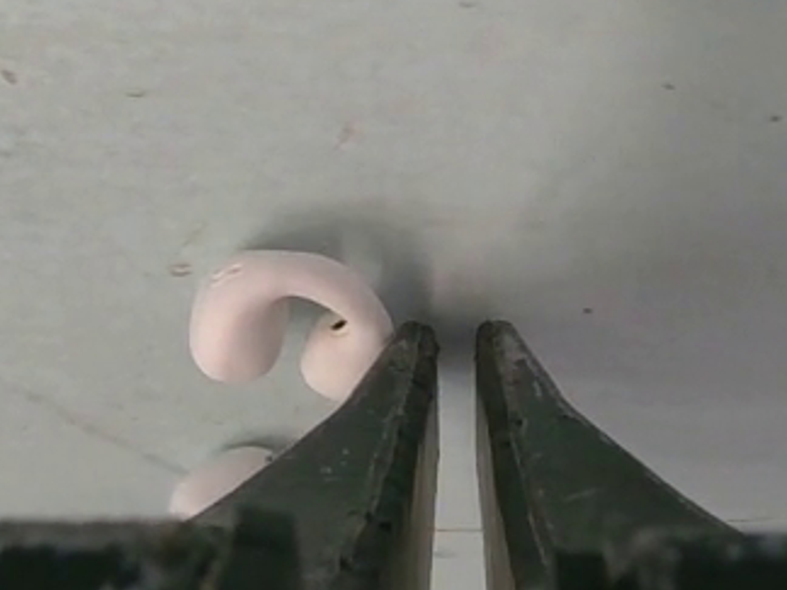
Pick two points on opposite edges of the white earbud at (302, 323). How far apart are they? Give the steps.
Physical span ≈ 2.7 cm
Opposite edges: (196, 304), (387, 339)
Span in the image = √((387 − 196)² + (339 − 304)²) = 194 px
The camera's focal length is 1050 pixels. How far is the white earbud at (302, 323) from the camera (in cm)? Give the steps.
Distance from the camera = focal length × physical span ÷ span in the image = 1050 × 2.7 ÷ 194 = 14.6 cm
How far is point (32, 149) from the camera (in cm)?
13.4
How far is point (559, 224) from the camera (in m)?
0.140
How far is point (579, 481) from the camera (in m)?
0.090
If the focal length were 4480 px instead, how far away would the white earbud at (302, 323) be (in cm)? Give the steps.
Distance from the camera = focal length × physical span ÷ span in the image = 4480 × 2.7 ÷ 194 = 62.4 cm
